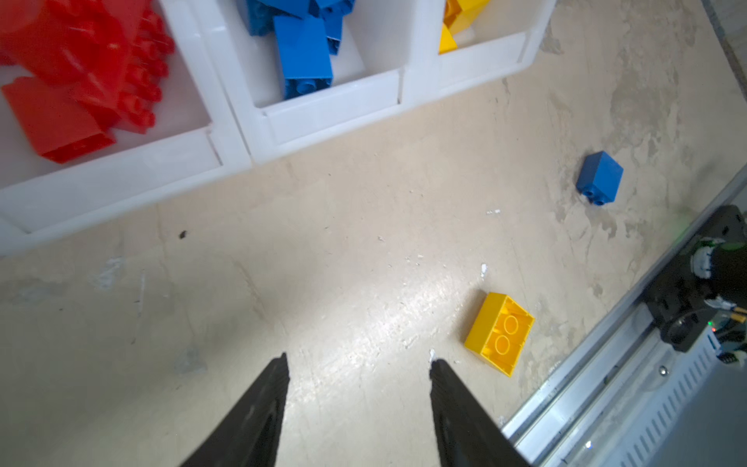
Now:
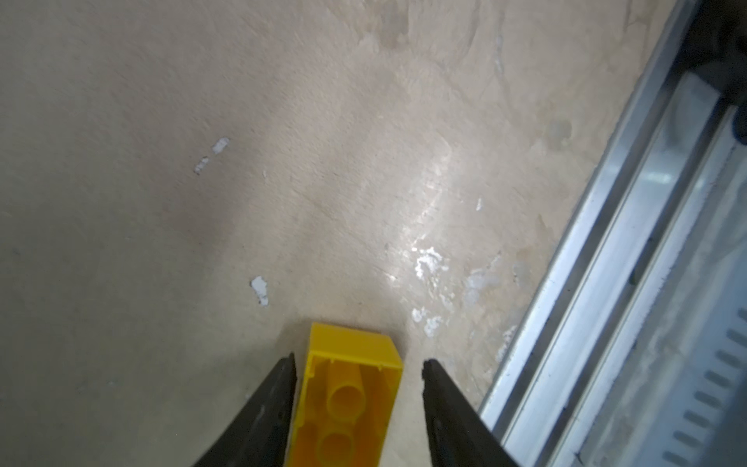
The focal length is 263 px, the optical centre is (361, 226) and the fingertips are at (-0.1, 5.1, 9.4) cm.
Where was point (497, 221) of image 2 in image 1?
[568, 309]
